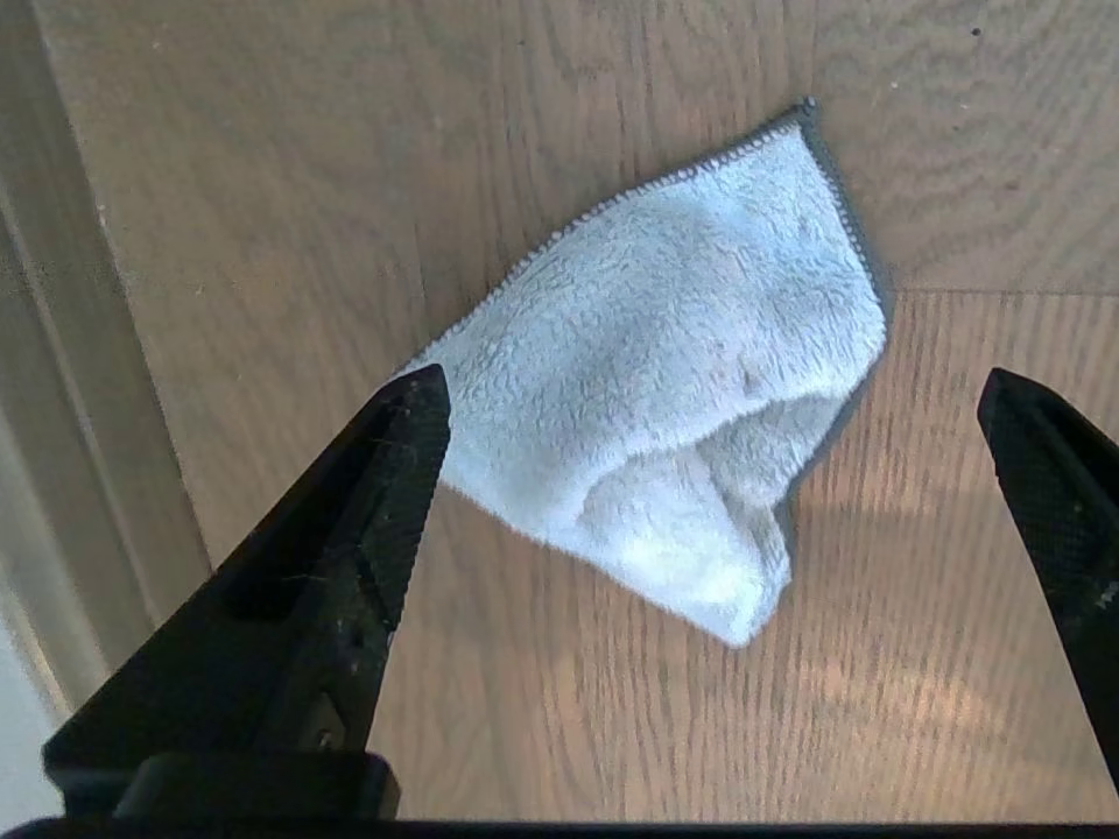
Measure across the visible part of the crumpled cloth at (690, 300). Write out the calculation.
Real size ≈ 13.6 cm
Edge pixels: (558, 548), (790, 114)
Apparent size = √((790 - 558)² + (548 - 114)²) = 492 px
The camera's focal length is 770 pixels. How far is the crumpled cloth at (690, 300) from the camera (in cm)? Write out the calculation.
Depth = focal length · real size / apparent size = 770 · 13.6 / 492 = 21.3 cm
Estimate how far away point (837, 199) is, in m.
0.217
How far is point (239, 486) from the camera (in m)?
0.301
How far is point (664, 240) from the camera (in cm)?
20.1
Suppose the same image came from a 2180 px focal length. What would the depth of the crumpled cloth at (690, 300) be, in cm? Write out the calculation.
Depth = focal length · real size / apparent size = 2180 · 13.6 / 492 = 60.3 cm
